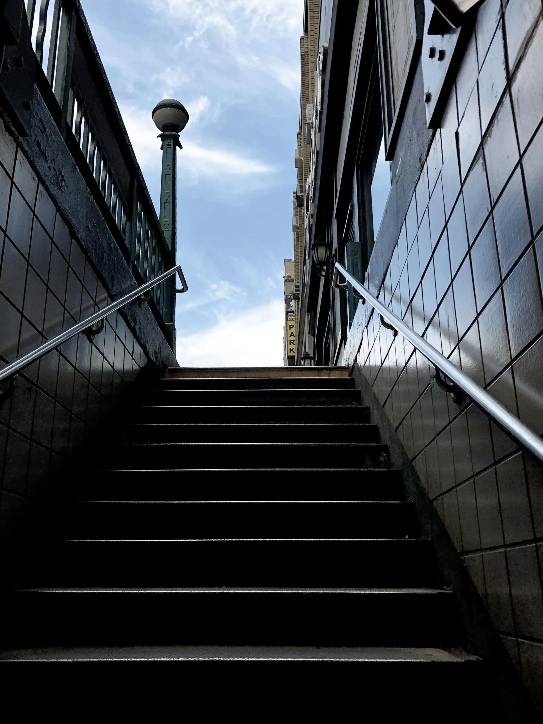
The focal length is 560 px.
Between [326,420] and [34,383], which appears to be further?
[326,420]

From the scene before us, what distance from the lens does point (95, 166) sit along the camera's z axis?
359 cm

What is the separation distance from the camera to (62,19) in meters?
3.00

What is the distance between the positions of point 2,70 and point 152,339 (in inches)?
104

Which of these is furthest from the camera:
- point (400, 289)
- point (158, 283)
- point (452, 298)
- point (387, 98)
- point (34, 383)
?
point (158, 283)

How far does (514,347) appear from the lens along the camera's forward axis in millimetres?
1341

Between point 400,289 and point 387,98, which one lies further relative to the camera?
point 387,98

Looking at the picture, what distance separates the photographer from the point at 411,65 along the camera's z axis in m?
2.61

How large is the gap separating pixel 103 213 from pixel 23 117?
150cm

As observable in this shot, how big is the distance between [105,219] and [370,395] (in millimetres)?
2076

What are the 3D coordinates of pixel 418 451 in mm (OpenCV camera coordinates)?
(609, 371, 2328)

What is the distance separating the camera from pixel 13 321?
2057 millimetres

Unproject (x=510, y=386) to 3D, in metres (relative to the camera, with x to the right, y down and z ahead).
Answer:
(0.58, 0.06, 1.36)

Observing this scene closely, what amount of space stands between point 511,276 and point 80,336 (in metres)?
2.14

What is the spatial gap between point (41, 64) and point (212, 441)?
2.10 meters

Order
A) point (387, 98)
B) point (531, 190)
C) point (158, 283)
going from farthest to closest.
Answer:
point (158, 283) > point (387, 98) > point (531, 190)

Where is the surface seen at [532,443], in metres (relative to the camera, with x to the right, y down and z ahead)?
(0.48, 0.15, 1.04)

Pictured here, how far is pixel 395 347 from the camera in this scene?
286 cm

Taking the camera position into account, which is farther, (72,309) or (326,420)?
(326,420)

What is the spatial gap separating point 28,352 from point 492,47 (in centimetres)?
176

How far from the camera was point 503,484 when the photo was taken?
1.42 metres

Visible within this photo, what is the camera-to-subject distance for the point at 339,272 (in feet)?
16.4

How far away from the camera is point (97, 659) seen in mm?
1543
